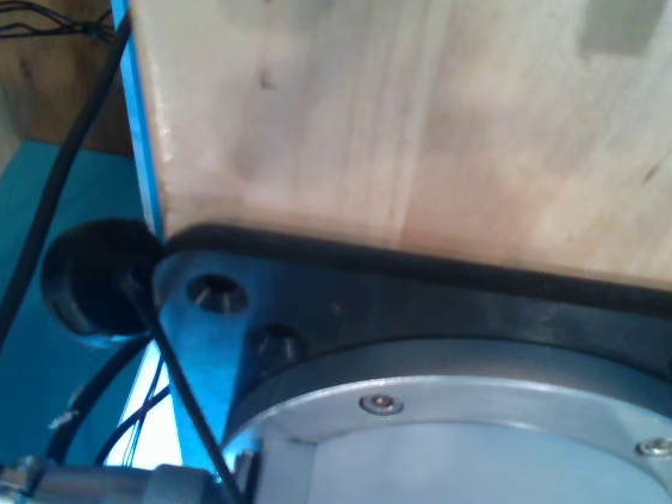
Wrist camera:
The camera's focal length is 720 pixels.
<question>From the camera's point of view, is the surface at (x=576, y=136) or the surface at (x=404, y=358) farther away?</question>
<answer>The surface at (x=404, y=358)</answer>
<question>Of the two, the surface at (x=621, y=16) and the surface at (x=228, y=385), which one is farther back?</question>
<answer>The surface at (x=228, y=385)</answer>
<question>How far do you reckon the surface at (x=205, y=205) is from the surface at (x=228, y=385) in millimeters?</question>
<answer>47 millimeters</answer>
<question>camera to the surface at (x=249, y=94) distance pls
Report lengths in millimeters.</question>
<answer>106 millimeters</answer>
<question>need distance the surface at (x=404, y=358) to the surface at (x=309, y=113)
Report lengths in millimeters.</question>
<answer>49 millimeters</answer>
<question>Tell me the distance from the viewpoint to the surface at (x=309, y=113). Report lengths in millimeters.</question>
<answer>107 millimeters</answer>
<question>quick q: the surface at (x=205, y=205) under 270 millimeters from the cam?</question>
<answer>Yes</answer>
